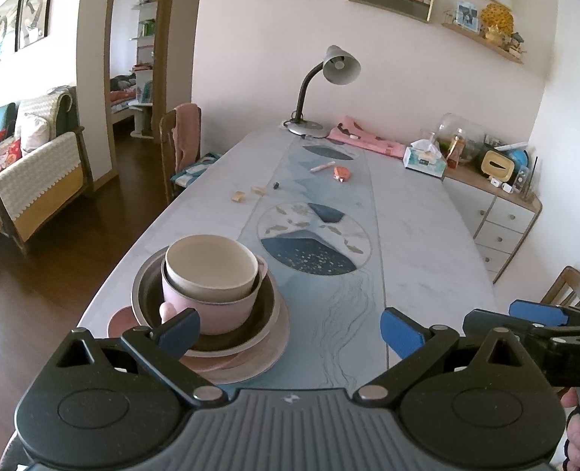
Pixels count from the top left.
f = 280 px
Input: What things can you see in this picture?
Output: There are stacked bowls and a lamp on a long table, with chairs, a set of drawers, a shelf and a black gripper also in view.
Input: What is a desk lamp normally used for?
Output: Lighting up a work area
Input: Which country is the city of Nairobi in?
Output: Kenya
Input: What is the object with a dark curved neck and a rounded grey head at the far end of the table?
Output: It is a desk lamp.
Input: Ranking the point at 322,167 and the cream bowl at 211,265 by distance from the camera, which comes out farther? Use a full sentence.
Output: Of the two, the point at 322,167 and the cream bowl at 211,265, the farther is the point at 322,167.
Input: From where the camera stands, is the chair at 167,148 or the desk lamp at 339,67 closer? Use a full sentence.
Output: The nearer to the camera, of the chair at 167,148 and the desk lamp at 339,67, is the desk lamp.
